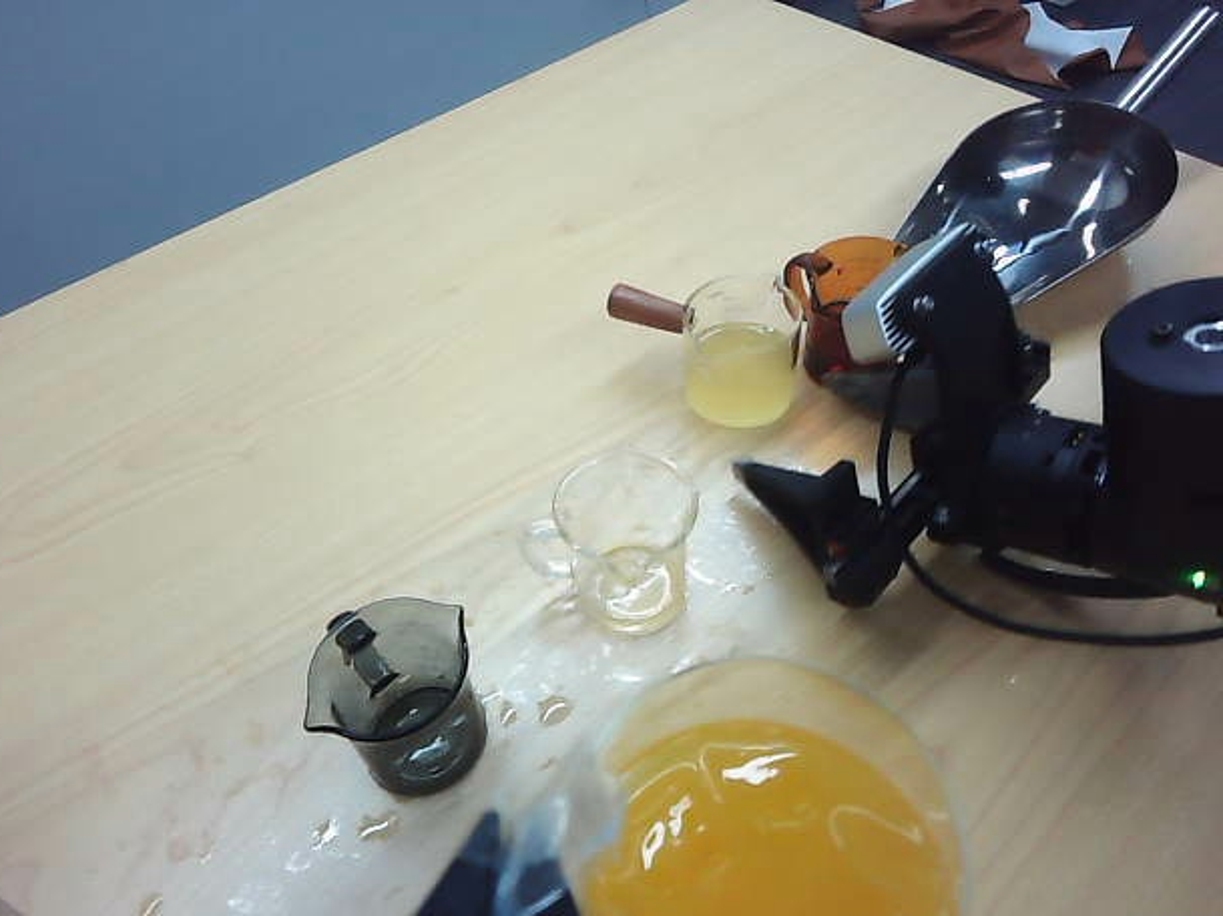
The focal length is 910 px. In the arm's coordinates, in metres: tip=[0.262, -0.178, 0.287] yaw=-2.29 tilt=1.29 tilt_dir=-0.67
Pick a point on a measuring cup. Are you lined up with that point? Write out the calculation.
Measuring cup: pixel (742, 350)
Going straight down, the gripper lands: below the picture
Offset right in the picture ≈ 0.051 m
Offset up in the picture ≈ 0.332 m
Picture right, in the arm's axes = (cos(yaw), sin(yaw)) = (cos(-2.29), sin(-2.29)) = (-0.659, -0.752)
Picture up, in the arm's axes = (-sin(yaw), cos(yaw)) = (0.752, -0.659)
Move = offset right · picture right + offset up · picture up = 0.051 · (-0.659, -0.752) + 0.332 · (0.752, -0.659) = (0.216, -0.257) m
Goal = tip + move = (0.262, -0.178) + (0.216, -0.257) = (0.478, -0.435) m
Distance to move = √(0.216² + (-0.257)²) = 0.336 m
Lined up (within 0.02 m)? 0.336 ≥ 0.02, so no
